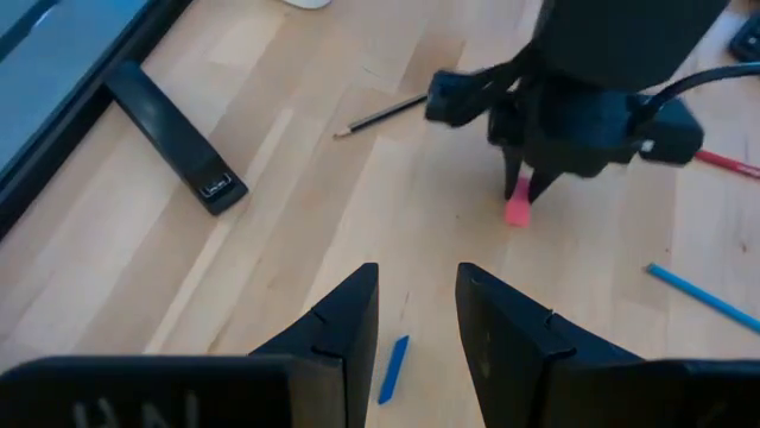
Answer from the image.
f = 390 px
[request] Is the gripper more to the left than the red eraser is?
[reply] Yes.
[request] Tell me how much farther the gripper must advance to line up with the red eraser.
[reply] About 0.227 metres.
